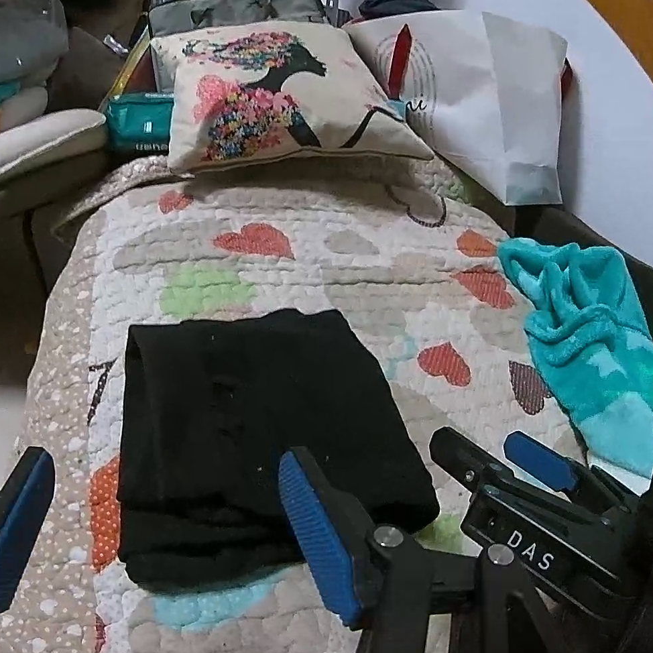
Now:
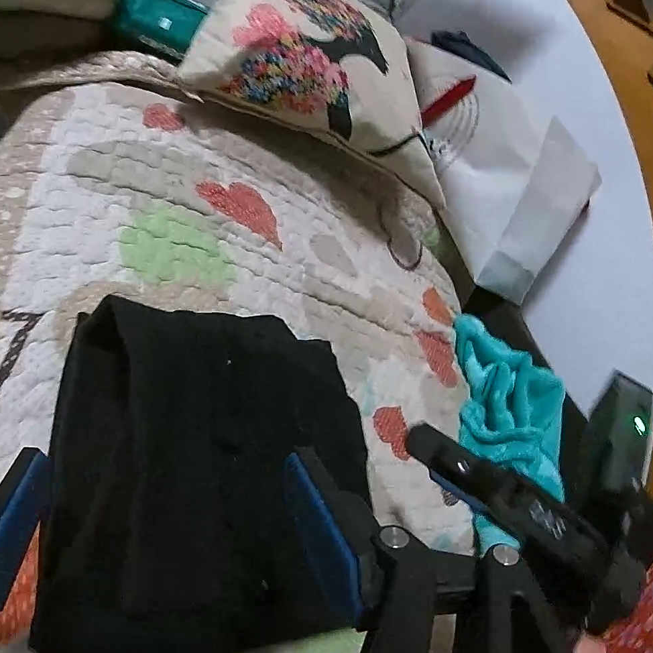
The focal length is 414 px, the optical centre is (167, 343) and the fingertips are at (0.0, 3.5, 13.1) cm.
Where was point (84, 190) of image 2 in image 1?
[129, 276]
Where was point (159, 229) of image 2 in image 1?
[189, 282]
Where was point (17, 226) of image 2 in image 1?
[89, 315]
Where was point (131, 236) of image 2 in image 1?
[168, 293]
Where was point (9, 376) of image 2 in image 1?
[99, 402]
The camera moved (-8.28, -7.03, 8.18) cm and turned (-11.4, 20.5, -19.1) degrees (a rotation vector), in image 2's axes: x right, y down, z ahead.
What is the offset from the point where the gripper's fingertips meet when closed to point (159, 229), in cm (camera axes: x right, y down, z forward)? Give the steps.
In image 1: (189, 282)
Lens distortion: small
Corrected for the turn = (189, 282) rotated by (11.4, -20.5, 19.1) degrees = (72, 176)
Shift in x = 72 - 159 = -87 px
Pixels from centre = 72 - 167 = -95 px
Depth = (focal length · move right - pixels from centre · move ahead) / shift = (414 · (-8.28) - (-95) · 8.18) / (-87) = (-3427.92 - (-777.1)) / (-87) = -2650.82 / (-87) = 30.5 cm
Right of the camera ≈ -0.5 cm
Down from the camera ≈ -8.6 cm
From the fingertips = (right, down, depth) - fingertips = (-0.5, -8.6, 30.5) - (0.0, 3.5, 13.1) = (-0.5, -12.1, 17.4) cm
Would the fingertips close on that exact spot? no
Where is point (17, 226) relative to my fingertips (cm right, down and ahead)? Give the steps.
In image 1: (89, 315)
Lens distortion: too large to triangulate
Depth by eye ≈ 26.1 cm
Right of the camera ≈ -10.2 cm
Down from the camera ≈ -7.9 cm
From the fingertips = (right, down, depth) - fingertips = (-10.2, -7.9, 26.1) - (0.0, 3.5, 13.1) = (-10.2, -11.4, 13.0) cm
Would the fingertips close on that exact spot? no
